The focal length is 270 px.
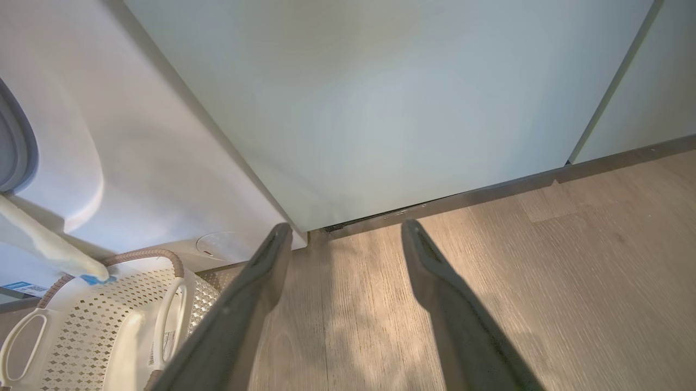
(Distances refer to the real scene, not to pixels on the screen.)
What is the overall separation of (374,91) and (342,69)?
0.038 m

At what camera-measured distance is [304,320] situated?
1.426ft

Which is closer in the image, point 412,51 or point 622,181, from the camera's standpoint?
point 412,51

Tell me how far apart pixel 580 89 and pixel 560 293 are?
0.930 feet

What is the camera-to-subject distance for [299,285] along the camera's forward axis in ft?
1.539

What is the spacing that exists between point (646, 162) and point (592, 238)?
21.2 cm

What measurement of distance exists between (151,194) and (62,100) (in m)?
0.128

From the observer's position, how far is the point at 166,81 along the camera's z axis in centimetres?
20.9

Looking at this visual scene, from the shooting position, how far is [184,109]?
9.10 inches

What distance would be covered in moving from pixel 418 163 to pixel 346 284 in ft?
0.794

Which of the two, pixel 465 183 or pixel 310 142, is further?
pixel 465 183

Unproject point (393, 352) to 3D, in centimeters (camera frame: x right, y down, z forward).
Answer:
(6.4, 22.7, 38.3)

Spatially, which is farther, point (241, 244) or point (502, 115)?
point (241, 244)

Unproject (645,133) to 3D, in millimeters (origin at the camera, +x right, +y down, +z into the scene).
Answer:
(424, -91, 357)

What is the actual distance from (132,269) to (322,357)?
0.343m

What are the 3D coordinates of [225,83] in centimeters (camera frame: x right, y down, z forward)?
(-10.4, -9.5, 21.8)

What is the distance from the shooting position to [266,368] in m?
0.407

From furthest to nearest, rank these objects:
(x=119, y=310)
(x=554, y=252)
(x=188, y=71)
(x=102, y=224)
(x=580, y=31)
1. (x=119, y=310)
2. (x=554, y=252)
3. (x=102, y=224)
4. (x=580, y=31)
5. (x=188, y=71)

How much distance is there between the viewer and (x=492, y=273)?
0.415 meters

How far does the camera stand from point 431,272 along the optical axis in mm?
82

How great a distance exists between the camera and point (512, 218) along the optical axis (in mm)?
459

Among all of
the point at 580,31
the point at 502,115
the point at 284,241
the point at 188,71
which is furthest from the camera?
the point at 502,115

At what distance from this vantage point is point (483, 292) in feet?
1.320
